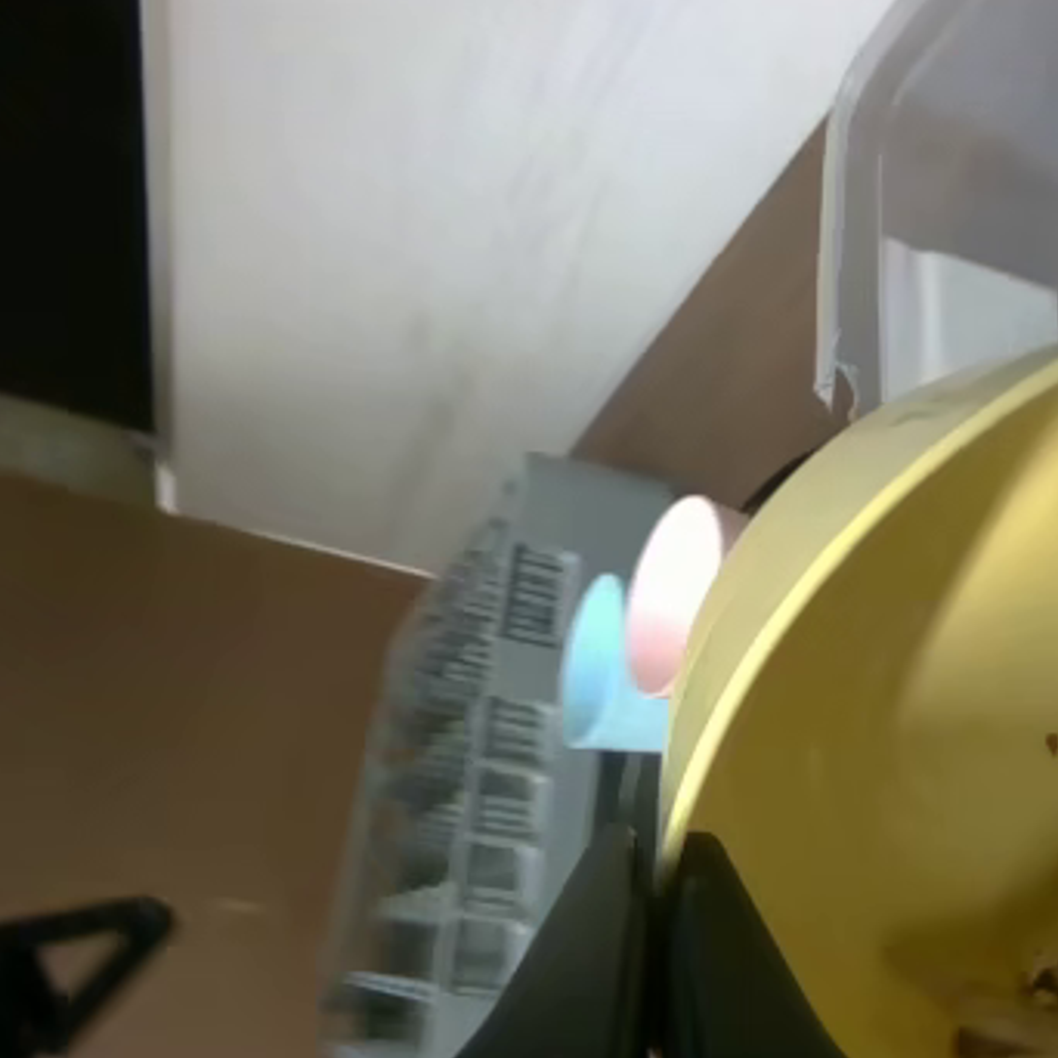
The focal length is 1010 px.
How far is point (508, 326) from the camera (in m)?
0.809
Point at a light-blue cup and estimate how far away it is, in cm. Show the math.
Location: (610, 716)
Opposite edges: (614, 576), (614, 750)
Span in the image = 750 - 576 = 174 px
Physical span ≈ 7.7 cm
Distance from the camera = focal length * physical span / span in the image = 1010 * 7.7 / 174 = 44.7 cm
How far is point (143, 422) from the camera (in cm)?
106.0
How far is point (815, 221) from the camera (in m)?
0.556
